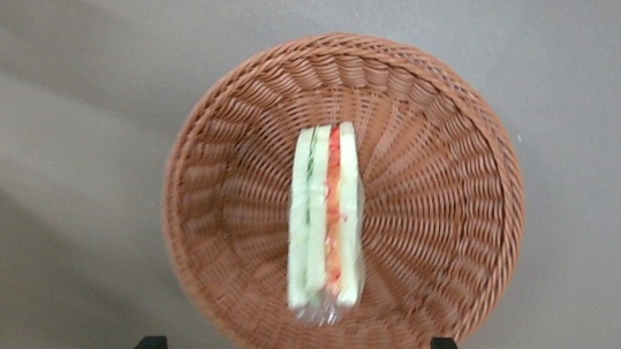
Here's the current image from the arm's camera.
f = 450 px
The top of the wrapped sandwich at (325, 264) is 130 mm above the table.
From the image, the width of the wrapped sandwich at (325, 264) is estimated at 51 mm.
